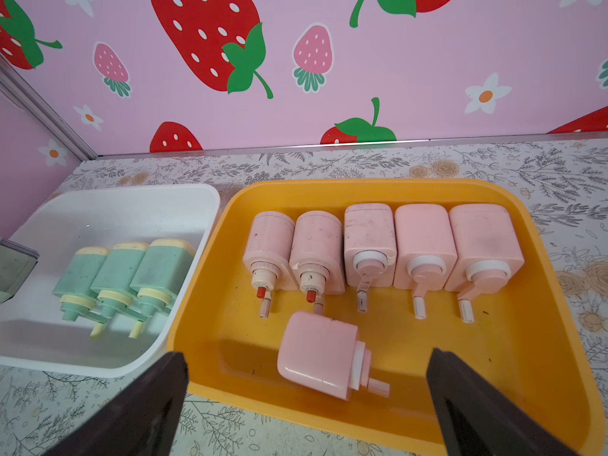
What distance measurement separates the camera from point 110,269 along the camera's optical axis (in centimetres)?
31.7

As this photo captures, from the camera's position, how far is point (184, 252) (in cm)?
31.8

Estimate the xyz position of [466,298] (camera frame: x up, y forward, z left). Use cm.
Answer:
(-6.9, 26.8, -17.0)

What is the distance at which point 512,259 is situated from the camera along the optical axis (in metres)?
0.228

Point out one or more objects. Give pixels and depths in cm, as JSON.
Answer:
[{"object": "loose pink sharpener", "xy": [320, 347], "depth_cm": 21.7}]

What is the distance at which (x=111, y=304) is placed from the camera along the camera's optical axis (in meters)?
0.304

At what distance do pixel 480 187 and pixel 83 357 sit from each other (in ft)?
1.767

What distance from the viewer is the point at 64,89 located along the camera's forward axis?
562mm

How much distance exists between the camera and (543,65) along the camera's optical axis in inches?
14.25

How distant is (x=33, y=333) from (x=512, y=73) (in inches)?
31.49

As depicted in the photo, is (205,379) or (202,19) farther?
(202,19)

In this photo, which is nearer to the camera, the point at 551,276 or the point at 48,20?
the point at 551,276

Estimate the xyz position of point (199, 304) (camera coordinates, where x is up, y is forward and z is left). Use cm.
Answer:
(-8.1, 29.4, 11.9)

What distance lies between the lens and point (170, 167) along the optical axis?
567 millimetres

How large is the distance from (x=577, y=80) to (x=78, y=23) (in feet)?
2.677

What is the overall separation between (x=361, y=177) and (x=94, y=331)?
447 millimetres

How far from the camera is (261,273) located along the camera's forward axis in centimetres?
27.6

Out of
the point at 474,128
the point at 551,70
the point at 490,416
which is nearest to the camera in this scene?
the point at 490,416
